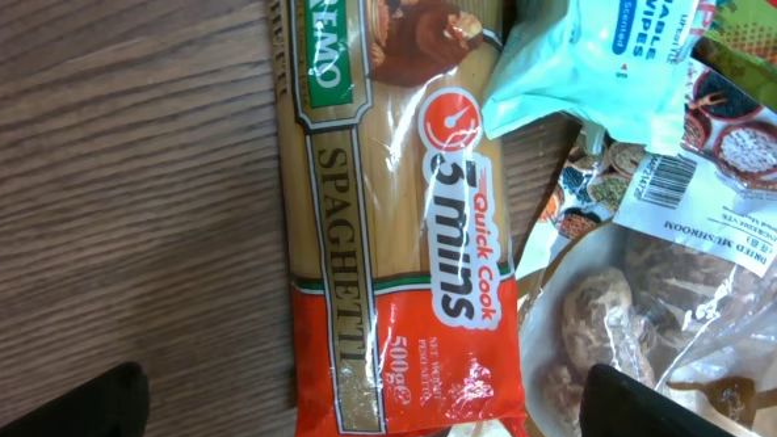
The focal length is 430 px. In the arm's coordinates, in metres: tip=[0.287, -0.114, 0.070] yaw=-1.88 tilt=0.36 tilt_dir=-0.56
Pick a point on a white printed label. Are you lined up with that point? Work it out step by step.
White printed label: pixel (685, 205)
Where the gripper would land: (342, 326)
Error right in the image ≈ 0.123 m
Error up in the image ≈ 0.040 m
Image right, in the arm's axes = (cos(yaw), sin(yaw)) = (cos(-1.88), sin(-1.88)) = (-0.304, -0.953)
Image up, in the arm's axes = (-sin(yaw), cos(yaw)) = (0.953, -0.304)
Move = error right · image right + error up · image up = 0.123 · (-0.304, -0.953) + 0.040 · (0.953, -0.304) = (0.001, -0.129) m
Target = tip + move = (0.287, -0.114) + (0.001, -0.129) = (0.288, -0.243) m
Length of the move = √(0.001² + (-0.129)²) = 0.129 m
Lined up (within 0.02 m)? 0.129 ≥ 0.02, so no
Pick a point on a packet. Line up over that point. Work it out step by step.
Packet: pixel (402, 270)
Where the gripper would land: (342, 326)
Error right in the image ≈ 0.018 m
Error up in the image ≈ 0.019 m
Image right, in the arm's axes = (cos(yaw), sin(yaw)) = (cos(-1.88), sin(-1.88)) = (-0.304, -0.953)
Image up, in the arm's axes = (-sin(yaw), cos(yaw)) = (0.953, -0.304)
Move = error right · image right + error up · image up = 0.018 · (-0.304, -0.953) + 0.019 · (0.953, -0.304) = (0.013, -0.023) m
Target = tip + move = (0.287, -0.114) + (0.013, -0.023) = (0.300, -0.137) m
Length of the move = √(0.013² + (-0.023)²) = 0.026 m
Lined up already (within 0.02 m)? 0.026 ≥ 0.02, so no
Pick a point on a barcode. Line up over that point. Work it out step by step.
Barcode: pixel (673, 175)
Where the gripper would land: (342, 326)
Error right in the image ≈ 0.121 m
Error up in the image ≈ 0.051 m
Image right, in the arm's axes = (cos(yaw), sin(yaw)) = (cos(-1.88), sin(-1.88)) = (-0.304, -0.953)
Image up, in the arm's axes = (-sin(yaw), cos(yaw)) = (0.953, -0.304)
Move = error right · image right + error up · image up = 0.121 · (-0.304, -0.953) + 0.051 · (0.953, -0.304) = (0.012, -0.131) m
Target = tip + move = (0.287, -0.114) + (0.012, -0.131) = (0.299, -0.245) m
Length of the move = √(0.012² + (-0.131)²) = 0.132 m
Lined up already (within 0.02 m)? 0.132 ≥ 0.02, so no
